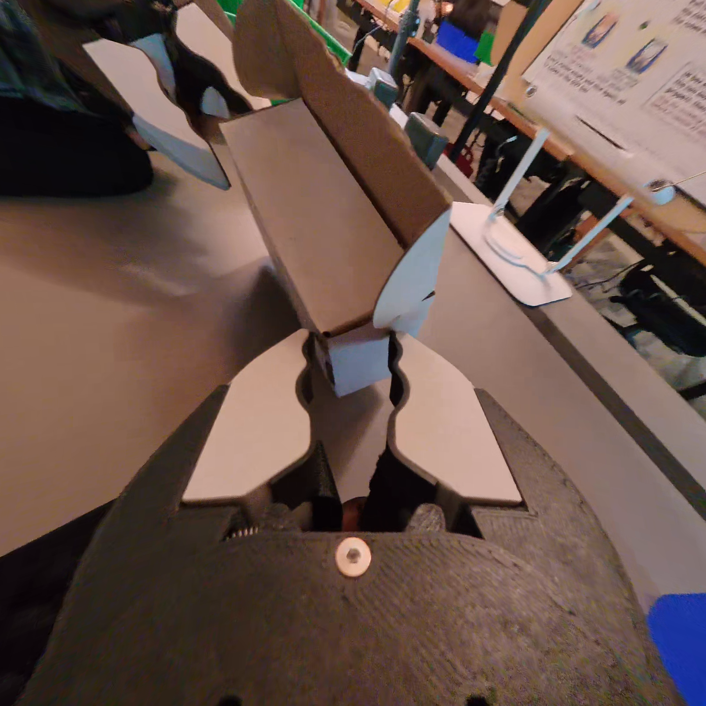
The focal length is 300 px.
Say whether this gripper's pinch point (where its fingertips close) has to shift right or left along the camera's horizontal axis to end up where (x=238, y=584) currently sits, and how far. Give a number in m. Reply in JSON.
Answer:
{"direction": "left", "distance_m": 0.018}

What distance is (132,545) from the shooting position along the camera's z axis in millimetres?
54

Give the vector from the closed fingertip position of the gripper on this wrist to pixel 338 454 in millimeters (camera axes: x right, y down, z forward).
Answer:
(-10, 75, 50)

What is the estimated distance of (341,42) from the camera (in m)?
3.366

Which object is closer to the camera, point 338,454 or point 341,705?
point 341,705

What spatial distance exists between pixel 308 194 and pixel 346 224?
0.028 meters

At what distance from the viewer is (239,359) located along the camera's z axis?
0.206 meters

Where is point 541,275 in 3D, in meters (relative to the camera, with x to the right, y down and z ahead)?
(0.292, -0.120, 0.459)

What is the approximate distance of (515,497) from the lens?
63mm

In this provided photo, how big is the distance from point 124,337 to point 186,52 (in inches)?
7.02

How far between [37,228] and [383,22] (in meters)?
2.688

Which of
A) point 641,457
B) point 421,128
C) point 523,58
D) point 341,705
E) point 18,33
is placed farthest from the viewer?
point 421,128

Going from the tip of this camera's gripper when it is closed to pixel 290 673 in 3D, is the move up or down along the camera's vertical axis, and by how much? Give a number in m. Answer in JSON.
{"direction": "down", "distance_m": 0.050}

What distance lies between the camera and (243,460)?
0.230ft

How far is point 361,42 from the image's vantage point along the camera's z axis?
2480 millimetres

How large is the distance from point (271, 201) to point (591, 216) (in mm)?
2791

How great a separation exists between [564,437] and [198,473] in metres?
0.327

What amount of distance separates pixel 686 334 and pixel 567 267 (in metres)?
1.075

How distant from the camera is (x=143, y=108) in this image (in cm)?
16.7

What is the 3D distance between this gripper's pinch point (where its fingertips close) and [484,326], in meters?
0.245

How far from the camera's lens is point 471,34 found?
205.8 centimetres

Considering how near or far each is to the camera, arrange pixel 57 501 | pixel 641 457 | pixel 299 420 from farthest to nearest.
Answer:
pixel 641 457, pixel 57 501, pixel 299 420

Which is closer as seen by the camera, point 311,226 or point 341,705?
point 341,705

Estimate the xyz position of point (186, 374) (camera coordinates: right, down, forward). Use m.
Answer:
(-0.105, 0.013, 0.187)

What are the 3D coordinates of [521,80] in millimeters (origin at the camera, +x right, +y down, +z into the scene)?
(219, -354, 385)

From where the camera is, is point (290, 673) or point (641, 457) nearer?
point (290, 673)

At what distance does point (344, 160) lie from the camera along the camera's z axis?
0.490 ft
